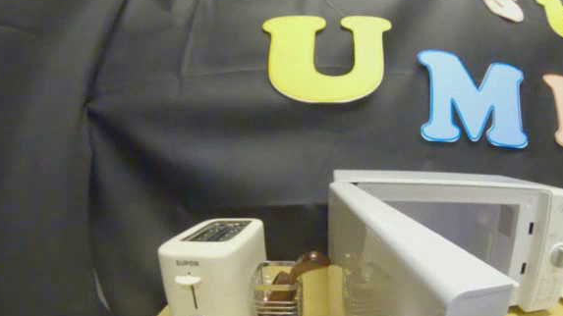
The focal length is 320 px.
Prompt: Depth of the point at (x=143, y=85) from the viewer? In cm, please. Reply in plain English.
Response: About 80.6cm.

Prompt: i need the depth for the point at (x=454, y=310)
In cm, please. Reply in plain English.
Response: 8.3cm from the camera.

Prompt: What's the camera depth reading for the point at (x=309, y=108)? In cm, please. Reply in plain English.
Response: Maybe 79.2cm.

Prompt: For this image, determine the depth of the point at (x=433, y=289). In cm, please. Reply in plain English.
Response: That's 9.5cm.

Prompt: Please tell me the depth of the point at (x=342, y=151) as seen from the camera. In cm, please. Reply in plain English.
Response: Maybe 78.8cm.

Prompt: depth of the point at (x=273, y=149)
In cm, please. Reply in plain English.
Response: I'd say 78.9cm.

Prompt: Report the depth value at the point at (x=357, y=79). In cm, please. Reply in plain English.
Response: About 79.7cm from the camera.

